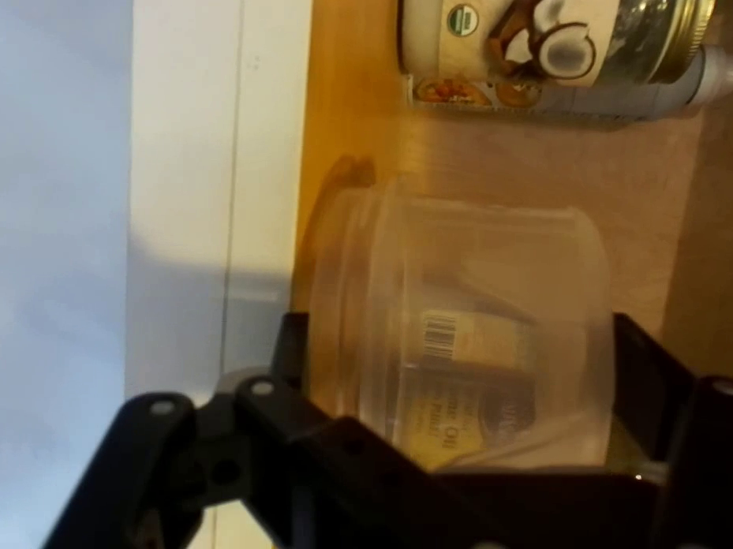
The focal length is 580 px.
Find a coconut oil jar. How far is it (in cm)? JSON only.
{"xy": [571, 33], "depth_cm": 26.3}
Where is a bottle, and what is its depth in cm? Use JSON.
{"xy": [718, 72], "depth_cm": 32.5}
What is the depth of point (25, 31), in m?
0.492
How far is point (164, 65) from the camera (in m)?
0.155
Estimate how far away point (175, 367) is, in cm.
17.2
